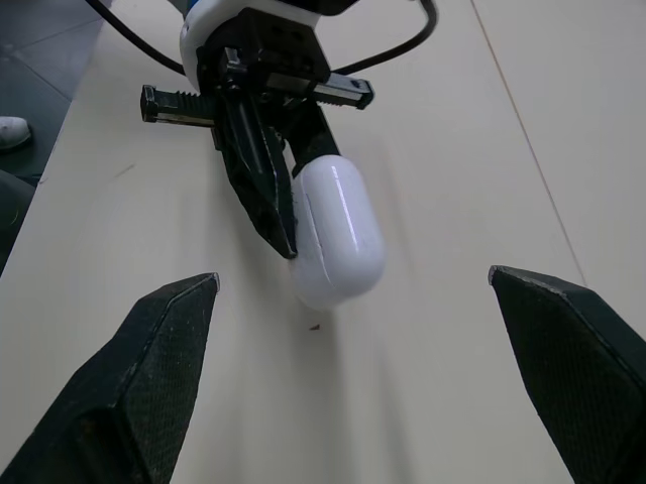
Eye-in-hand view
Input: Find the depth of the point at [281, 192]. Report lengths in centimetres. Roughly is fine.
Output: Depth: 14 centimetres.
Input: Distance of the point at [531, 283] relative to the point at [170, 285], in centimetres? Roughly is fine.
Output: Close to 8 centimetres.
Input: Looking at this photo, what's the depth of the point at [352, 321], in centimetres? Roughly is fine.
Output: 24 centimetres or so.
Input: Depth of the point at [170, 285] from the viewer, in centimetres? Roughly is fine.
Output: I'd say 9 centimetres.
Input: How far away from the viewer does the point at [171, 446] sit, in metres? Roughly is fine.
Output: Approximately 0.07 metres.
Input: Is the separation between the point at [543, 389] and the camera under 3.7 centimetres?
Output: nope
